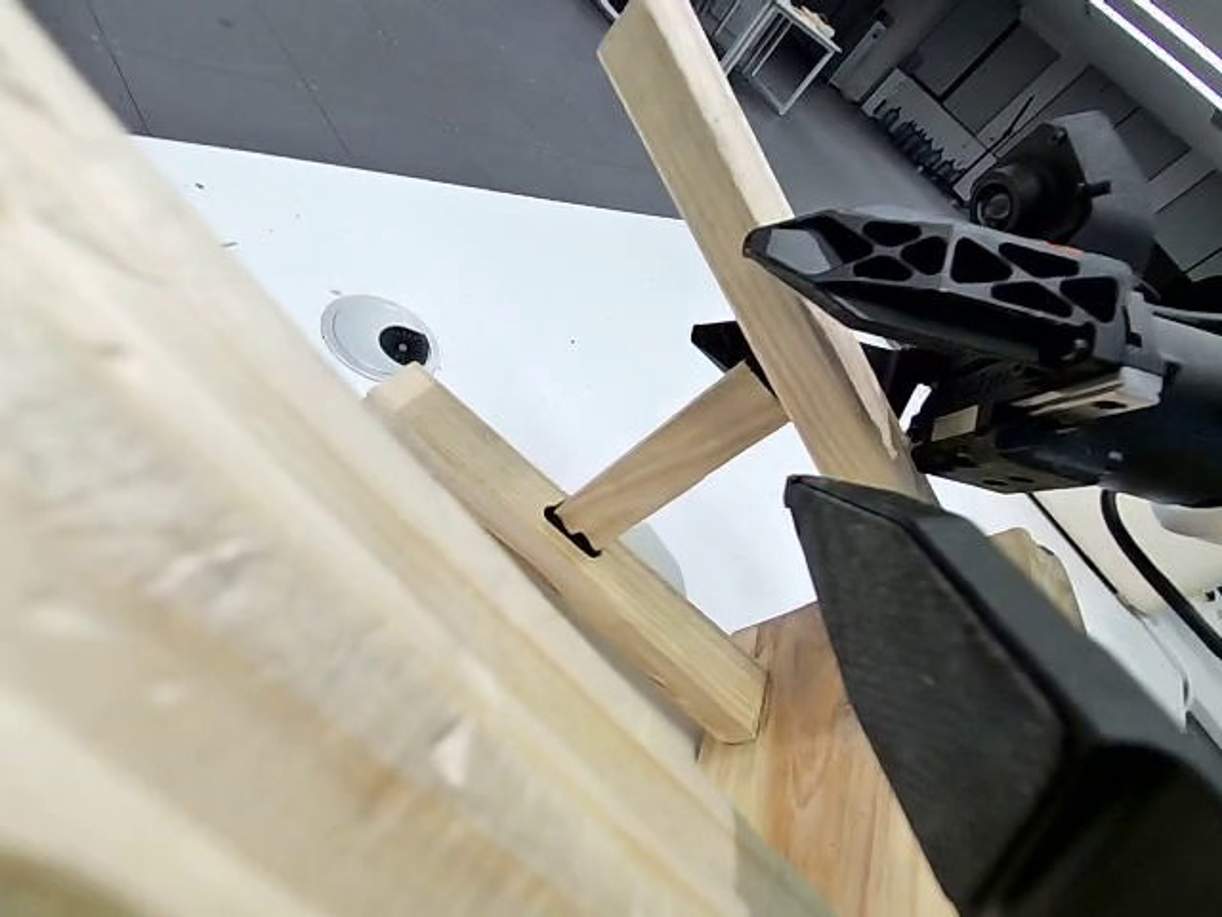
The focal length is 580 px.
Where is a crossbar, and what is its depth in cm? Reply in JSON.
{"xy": [669, 453], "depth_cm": 21.6}
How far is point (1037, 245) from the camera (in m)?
0.13
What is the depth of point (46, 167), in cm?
7.2
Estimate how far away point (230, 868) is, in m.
0.05
